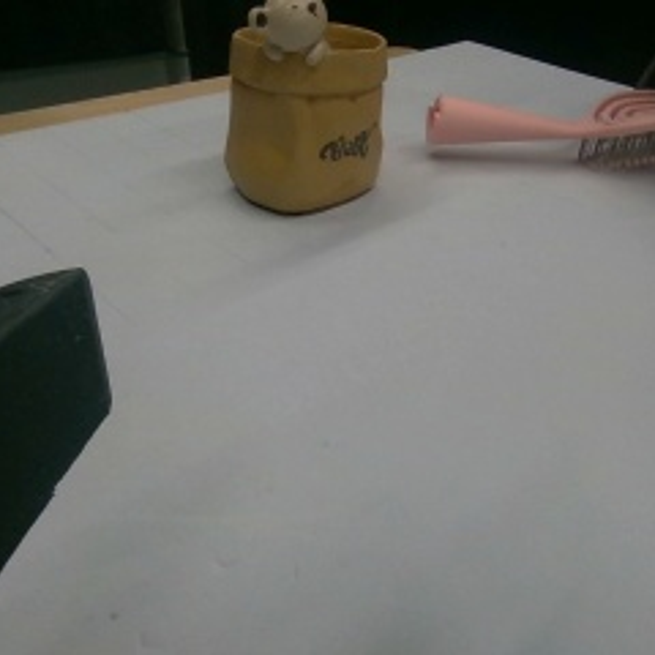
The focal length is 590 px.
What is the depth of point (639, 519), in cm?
17.1
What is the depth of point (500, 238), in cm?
30.1
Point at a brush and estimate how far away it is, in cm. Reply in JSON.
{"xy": [596, 126], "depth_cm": 37.2}
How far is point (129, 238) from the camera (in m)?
0.276
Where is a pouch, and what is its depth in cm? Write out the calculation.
Pixel: (304, 124)
Edge pixels: (230, 103), (380, 111)
Apparent size = √((380 - 230)² + (111 - 103)²) = 150 px
Actual size ≈ 7.5 cm
Distance = focal length × actual size / apparent size = 590 × 7.5 / 150 = 29.5 cm
